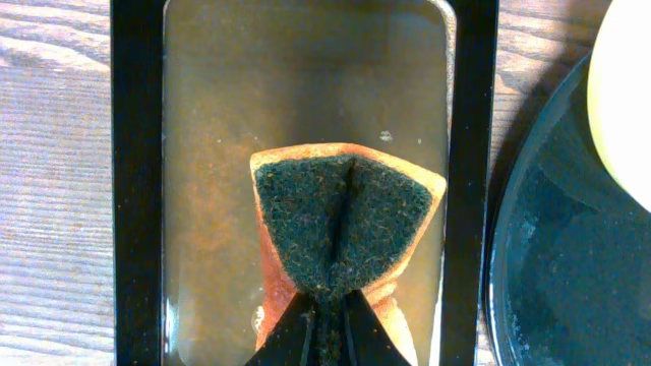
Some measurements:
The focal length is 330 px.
Input: From where the camera stands, is the spot at pixel 463,229 or the spot at pixel 421,210 closer?
1. the spot at pixel 463,229
2. the spot at pixel 421,210
Output: 2. the spot at pixel 421,210
Input: Which of the two, the spot at pixel 494,45 or the spot at pixel 616,246, is further from the camera?
1. the spot at pixel 616,246
2. the spot at pixel 494,45
Output: 1. the spot at pixel 616,246
Input: Depth to the spot at pixel 631,192, please.
1. 0.401 m
2. 0.193 m
Output: 2. 0.193 m
Input: Let me know the depth of the spot at pixel 142,278.
1. 0.108 m
2. 0.182 m
3. 0.064 m
4. 0.309 m
Output: 2. 0.182 m
Input: I'm wondering how far the spot at pixel 616,246 is from the spot at pixel 460,254.
1. 0.028 m
2. 0.056 m
3. 0.221 m
4. 0.111 m
Output: 4. 0.111 m
Input: Give me the depth of the spot at pixel 460,254.
1. 0.529 m
2. 0.188 m
3. 0.316 m
Output: 2. 0.188 m
Input: Distance between the spot at pixel 142,278 and the spot at pixel 463,229 please
1. 0.108 m
2. 0.306 m
3. 0.181 m
4. 0.515 m
Output: 3. 0.181 m
Input: Say how far the spot at pixel 421,210 is from the spot at pixel 494,45.
1. 0.059 m
2. 0.117 m
Output: 2. 0.117 m
